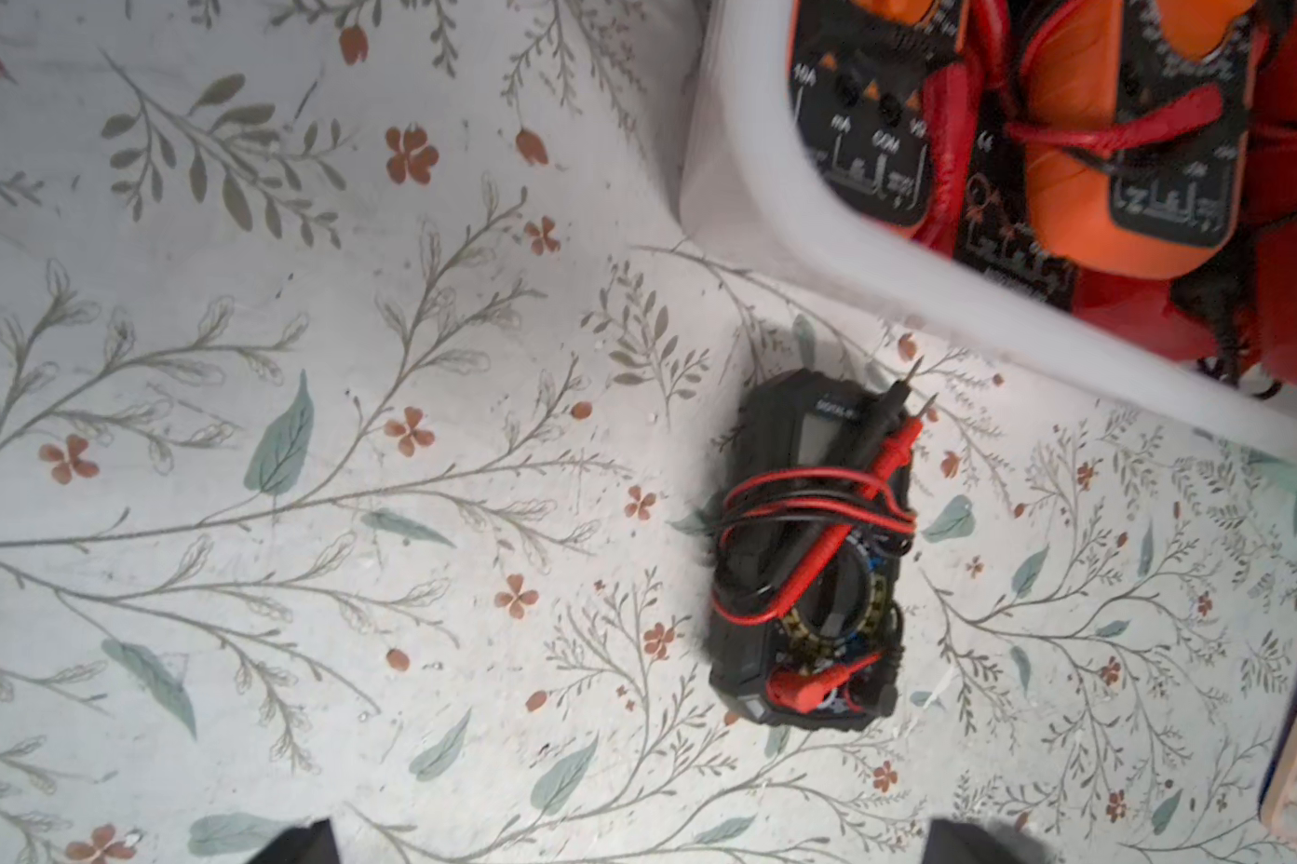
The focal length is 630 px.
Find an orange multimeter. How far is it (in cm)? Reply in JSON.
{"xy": [1141, 50], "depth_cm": 19.5}
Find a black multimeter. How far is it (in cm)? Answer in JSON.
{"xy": [805, 411], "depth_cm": 22.3}
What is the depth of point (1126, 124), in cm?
18.5
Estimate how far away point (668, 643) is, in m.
0.241
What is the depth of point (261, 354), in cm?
18.3
